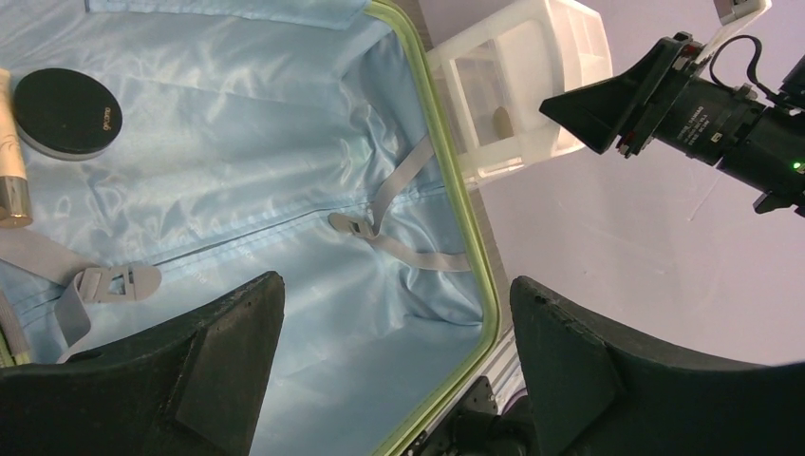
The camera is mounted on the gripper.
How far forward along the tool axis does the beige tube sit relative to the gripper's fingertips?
approx. 9 centimetres
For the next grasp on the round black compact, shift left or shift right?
left
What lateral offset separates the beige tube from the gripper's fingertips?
left 24 centimetres
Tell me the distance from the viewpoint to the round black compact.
approx. 29 centimetres
